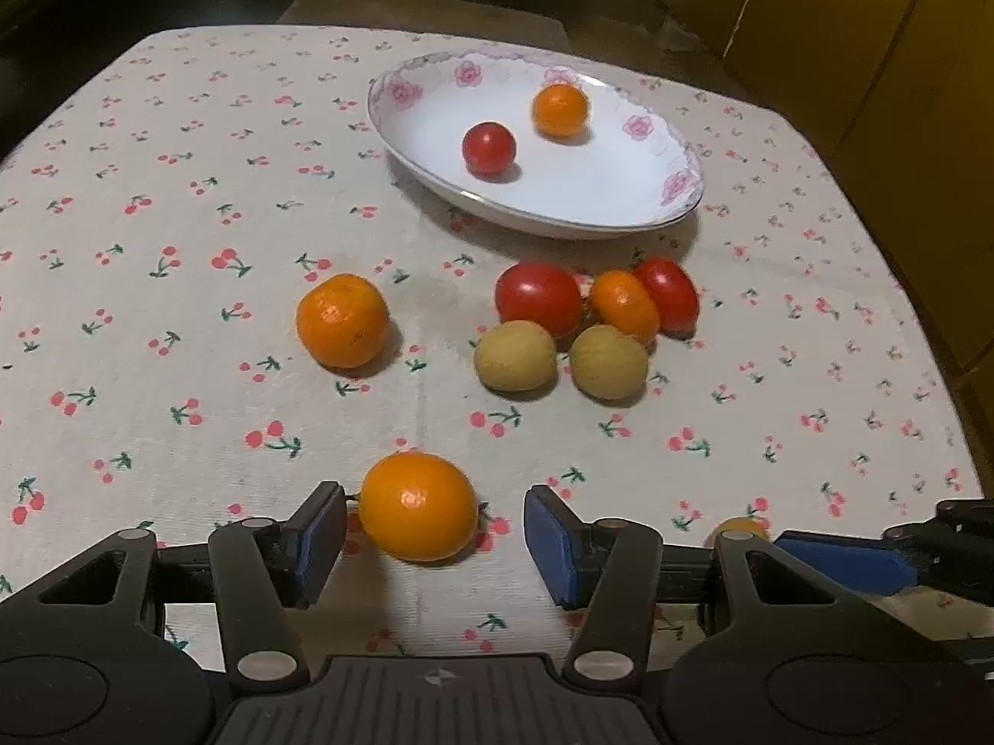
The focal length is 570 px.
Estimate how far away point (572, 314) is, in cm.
22.3
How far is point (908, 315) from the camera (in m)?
0.30
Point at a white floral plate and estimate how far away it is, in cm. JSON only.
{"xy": [629, 175], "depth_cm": 31.4}
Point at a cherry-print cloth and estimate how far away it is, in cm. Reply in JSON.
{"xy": [90, 362], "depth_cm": 19.7}
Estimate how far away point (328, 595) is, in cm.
16.5
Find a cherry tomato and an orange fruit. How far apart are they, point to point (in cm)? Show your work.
Cherry tomato: pixel (540, 293), depth ≈ 22.0 cm
Orange fruit: pixel (345, 314), depth ≈ 19.9 cm
Gap across the image ≈ 7.3 cm
Depth gap = 22.0 - 19.9 = 2.1 cm
Straight-line distance = √(gap across the image² + depth gap²) = √(7.3² + 2.1²) = 7.6 cm
